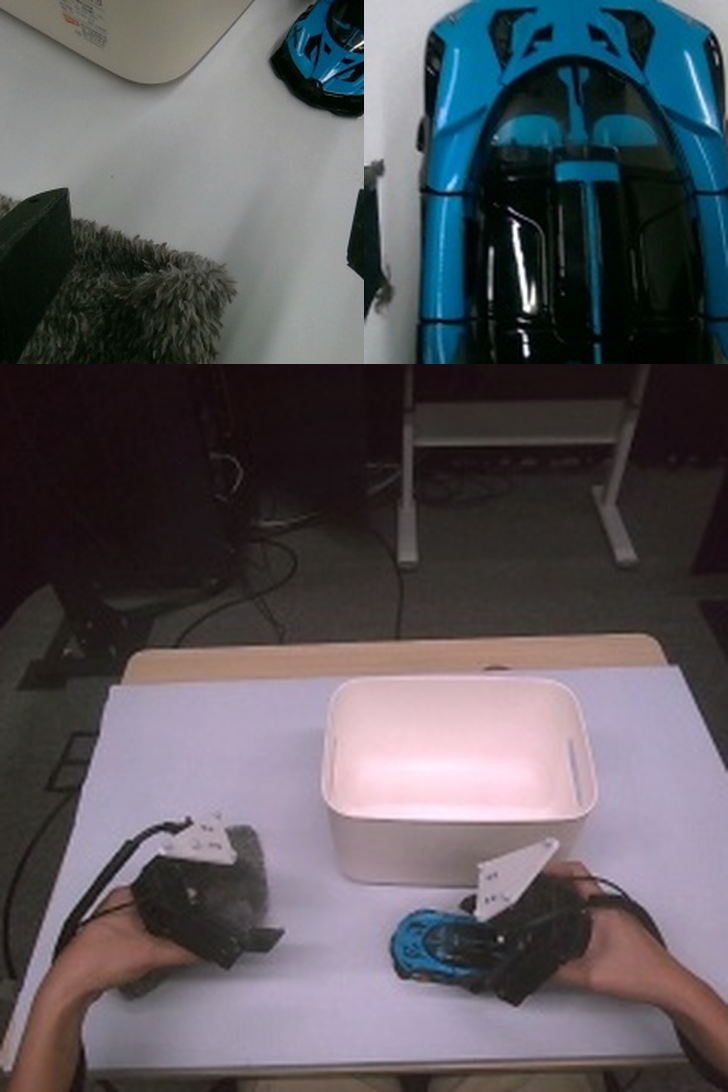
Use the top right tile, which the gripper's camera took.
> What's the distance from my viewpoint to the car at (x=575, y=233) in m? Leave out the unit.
0.083
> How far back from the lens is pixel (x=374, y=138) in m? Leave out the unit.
0.134
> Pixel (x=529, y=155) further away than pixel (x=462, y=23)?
no
